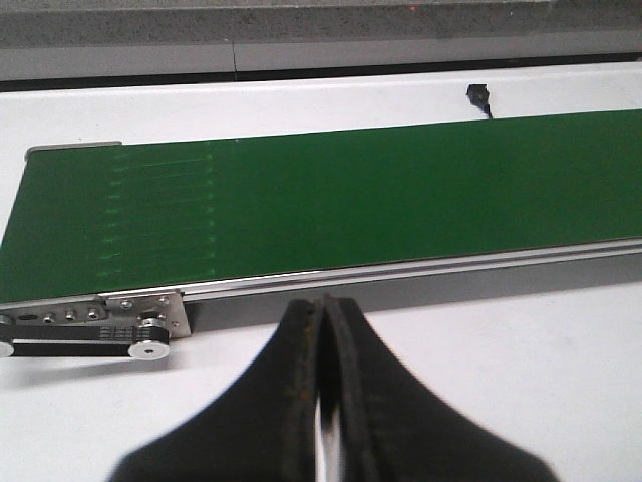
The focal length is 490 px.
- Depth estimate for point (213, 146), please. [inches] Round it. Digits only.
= 17
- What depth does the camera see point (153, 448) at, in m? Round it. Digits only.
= 0.06
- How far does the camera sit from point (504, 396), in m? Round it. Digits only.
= 0.37
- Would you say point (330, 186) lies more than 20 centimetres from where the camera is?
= Yep
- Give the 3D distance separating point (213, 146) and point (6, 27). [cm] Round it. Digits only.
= 28
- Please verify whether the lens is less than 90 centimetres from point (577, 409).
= Yep
